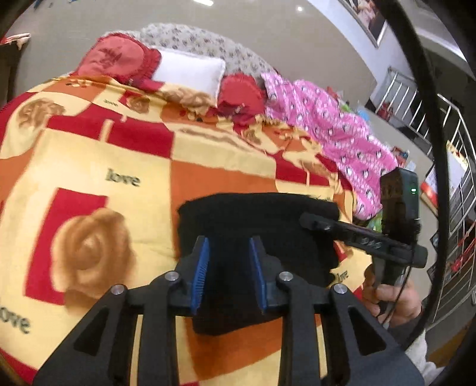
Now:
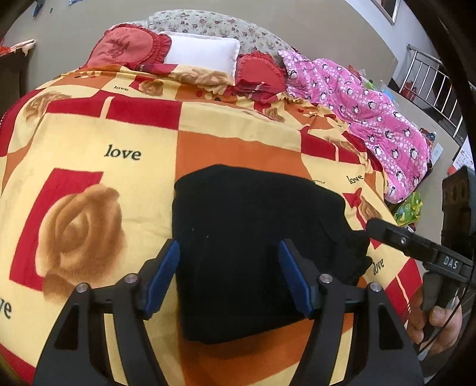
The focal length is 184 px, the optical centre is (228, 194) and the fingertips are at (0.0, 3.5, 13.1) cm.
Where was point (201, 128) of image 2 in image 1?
[191, 157]
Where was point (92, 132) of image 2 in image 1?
[92, 154]
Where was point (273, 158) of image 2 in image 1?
[252, 185]
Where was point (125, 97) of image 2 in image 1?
[119, 117]
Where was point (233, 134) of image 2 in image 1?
[219, 163]
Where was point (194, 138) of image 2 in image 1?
[185, 167]
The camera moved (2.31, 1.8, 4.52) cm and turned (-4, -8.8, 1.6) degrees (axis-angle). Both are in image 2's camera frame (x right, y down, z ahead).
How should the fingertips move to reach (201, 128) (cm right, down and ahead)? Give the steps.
Match in image 1: (191, 157)
Lens distortion: small
Corrected for the turn = (191, 157) rotated by (4, 8.8, -1.6) degrees = (218, 145)
Disparity in x = 218 - 201 = 17 px
Pixels from centre = 218 - 228 = -10 px
Depth = (focal length · move right - pixels from centre · move ahead) / disparity = (184 · 2.31 - (-10) · 4.52) / 17 = (425.04 - (-45.2)) / 17 = 470.24 / 17 = 27.7 cm
Right of the camera ≈ -4.3 cm
Down from the camera ≈ -10.5 cm
Offset = (right, down, depth) - fingertips = (-4.3, -10.5, 27.7) - (0.0, 3.5, 13.1) = (-4.3, -14.0, 14.6) cm
Between the fingers? no
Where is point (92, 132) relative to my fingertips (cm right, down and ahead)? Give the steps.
Match in image 1: (92, 154)
Lens distortion: too large to triangulate
Depth by eye ≈ 20.5 cm
Right of the camera ≈ -20.0 cm
Down from the camera ≈ -9.1 cm
Offset = (right, down, depth) - fingertips = (-20.0, -9.1, 20.5) - (0.0, 3.5, 13.1) = (-20.0, -12.6, 7.4) cm
Between the fingers? no
